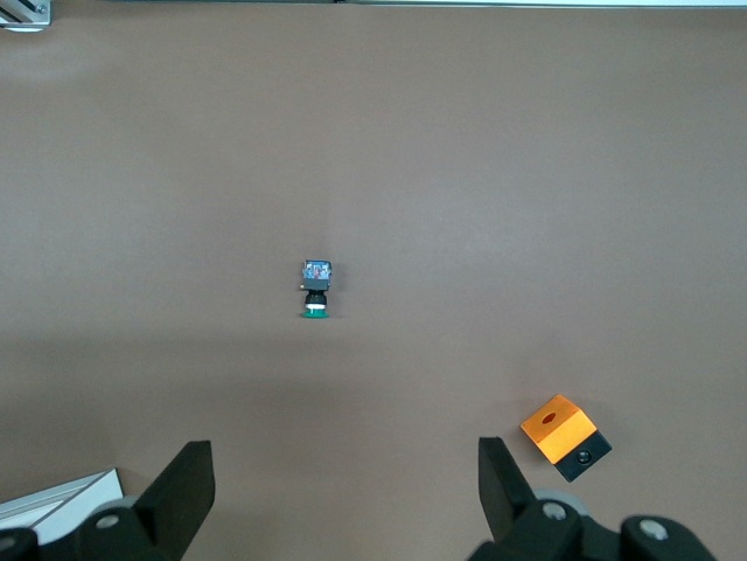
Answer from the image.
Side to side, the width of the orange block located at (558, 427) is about 7.0 cm.
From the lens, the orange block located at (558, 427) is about 56.4 cm away.
